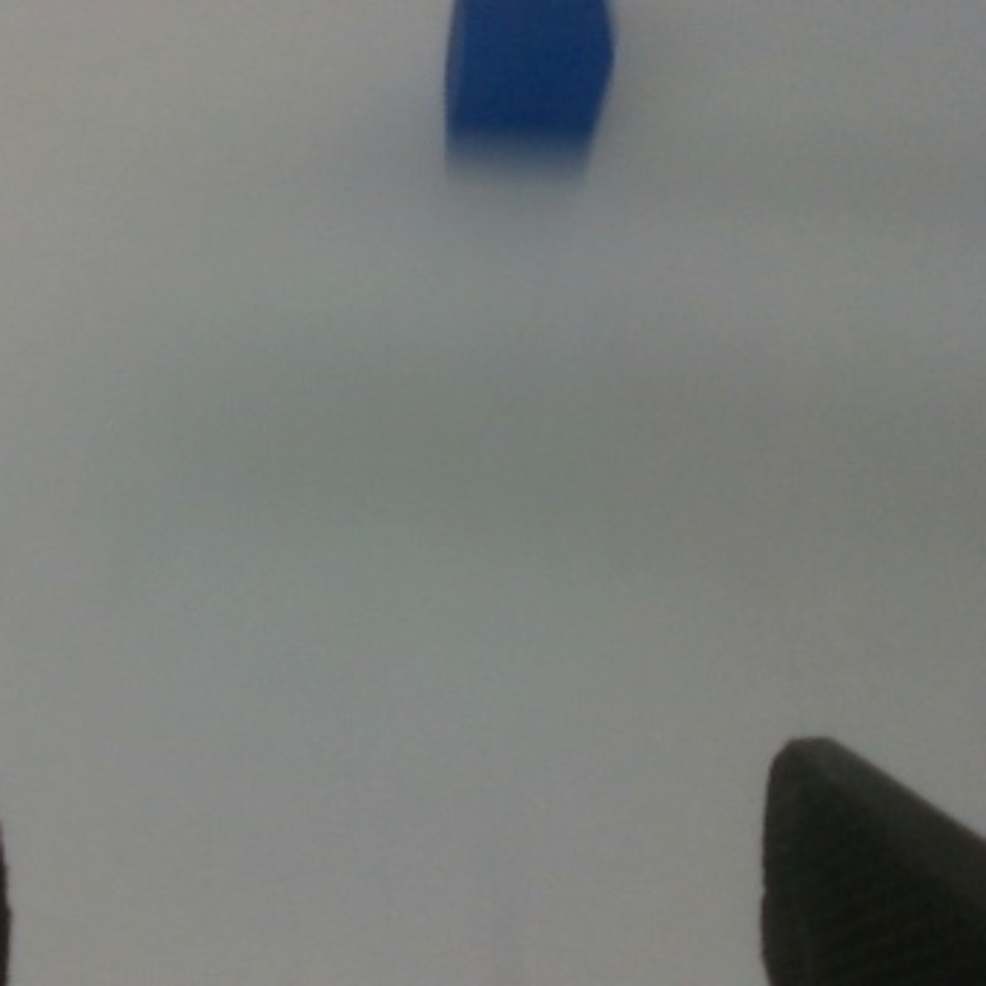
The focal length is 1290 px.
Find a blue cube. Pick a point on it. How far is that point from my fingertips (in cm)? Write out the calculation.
Where the fingertips would meet: at (413, 834), depth: about 11.9 cm
Blue cube: at (525, 44), depth: about 42.7 cm
Ahead = object depth - fingertip depth = 42.7 - 11.9 = 30.8 cm
Right of the fingertips: about 4.7 cm
Down from the fingertips: about -18.5 cm
Straight-line distance = sqrt(ahead^2 + right^2 + down^2) = sqrt(30.8^2 + 4.7^2 + (-18.5)^2) = 36.2 cm
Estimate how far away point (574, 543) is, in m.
0.386
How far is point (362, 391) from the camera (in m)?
0.413
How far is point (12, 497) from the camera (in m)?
0.390
